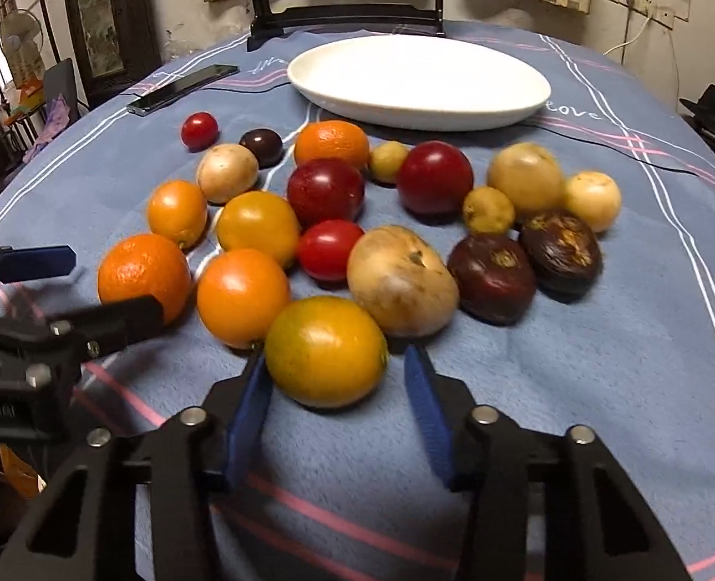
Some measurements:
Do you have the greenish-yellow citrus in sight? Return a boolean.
true

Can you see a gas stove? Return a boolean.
false

